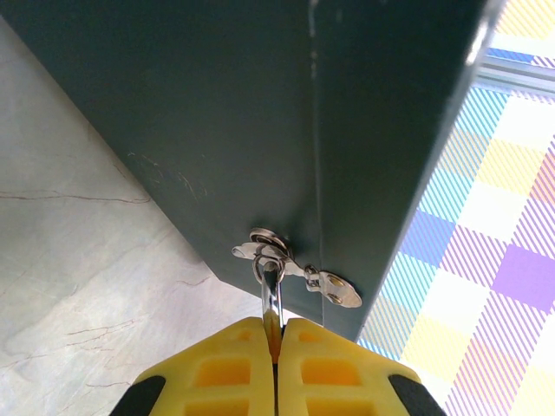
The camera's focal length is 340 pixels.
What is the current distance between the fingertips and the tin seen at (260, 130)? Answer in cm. 6.0
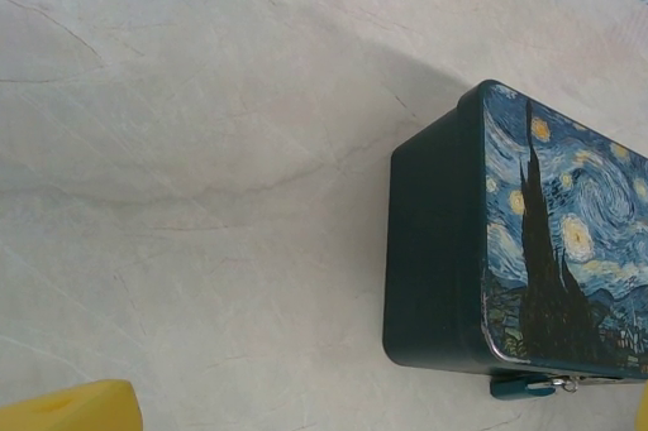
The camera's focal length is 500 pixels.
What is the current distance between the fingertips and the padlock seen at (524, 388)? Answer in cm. 18.6
